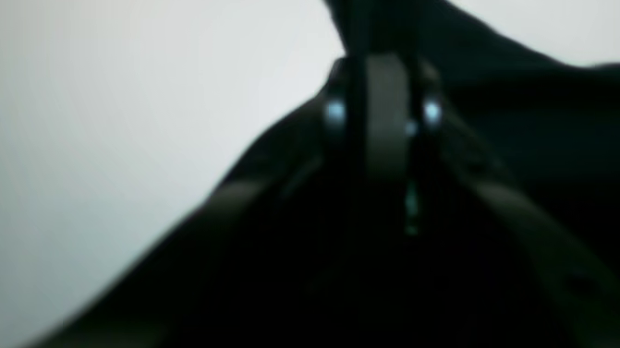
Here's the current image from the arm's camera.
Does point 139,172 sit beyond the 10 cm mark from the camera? yes
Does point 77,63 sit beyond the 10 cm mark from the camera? yes
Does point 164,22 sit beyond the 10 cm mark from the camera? yes
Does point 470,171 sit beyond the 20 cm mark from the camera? no
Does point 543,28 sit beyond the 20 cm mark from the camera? yes
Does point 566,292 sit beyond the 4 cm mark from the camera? yes
